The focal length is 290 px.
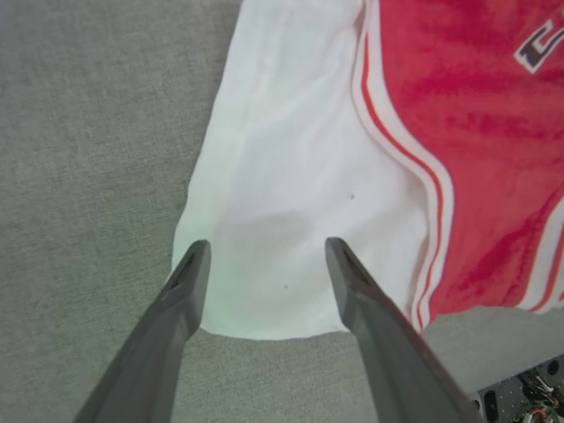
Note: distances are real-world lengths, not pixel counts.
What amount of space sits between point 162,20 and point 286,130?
72 mm

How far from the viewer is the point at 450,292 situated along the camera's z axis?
6.54 inches

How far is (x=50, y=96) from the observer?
0.12 meters

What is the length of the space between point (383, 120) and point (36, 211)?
6.53 inches

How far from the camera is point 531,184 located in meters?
0.16

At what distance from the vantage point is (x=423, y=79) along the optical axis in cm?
14.3

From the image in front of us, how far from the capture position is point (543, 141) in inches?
6.32

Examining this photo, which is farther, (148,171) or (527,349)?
(527,349)

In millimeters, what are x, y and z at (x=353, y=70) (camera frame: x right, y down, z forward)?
(34, -67, 135)

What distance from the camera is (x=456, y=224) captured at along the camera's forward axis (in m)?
0.15

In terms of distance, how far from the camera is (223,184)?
13.4 centimetres

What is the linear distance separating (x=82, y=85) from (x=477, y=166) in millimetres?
195

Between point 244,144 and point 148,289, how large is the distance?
0.08 m

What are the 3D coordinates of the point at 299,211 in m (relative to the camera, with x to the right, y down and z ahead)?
(0.008, 0.000, 0.141)

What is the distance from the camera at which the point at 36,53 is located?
0.11m

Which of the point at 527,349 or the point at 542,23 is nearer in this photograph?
the point at 542,23

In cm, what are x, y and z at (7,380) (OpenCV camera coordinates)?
(-13.0, 8.0, 12.6)

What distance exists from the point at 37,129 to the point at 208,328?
0.12 m

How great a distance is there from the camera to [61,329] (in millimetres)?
129

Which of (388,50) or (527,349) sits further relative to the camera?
(527,349)

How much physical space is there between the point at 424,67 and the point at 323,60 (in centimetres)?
5.3
